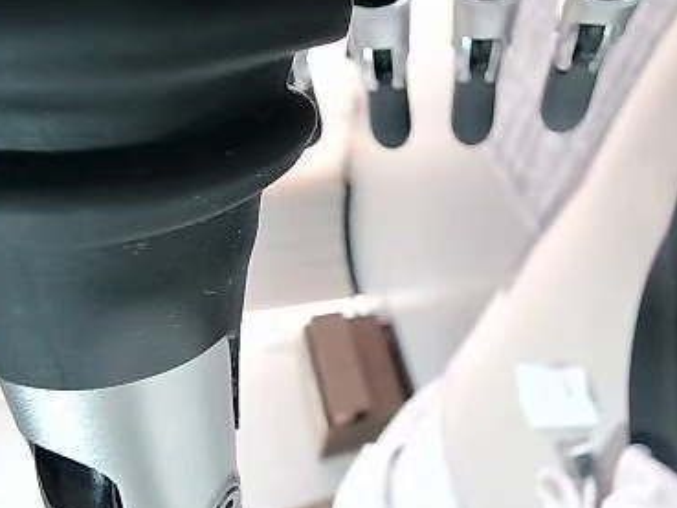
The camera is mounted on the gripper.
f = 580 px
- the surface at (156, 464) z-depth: 82 millimeters
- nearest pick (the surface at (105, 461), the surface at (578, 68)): the surface at (105, 461)
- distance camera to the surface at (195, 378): 78 millimeters
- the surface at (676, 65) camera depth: 464 millimeters
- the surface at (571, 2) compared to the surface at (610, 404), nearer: the surface at (571, 2)
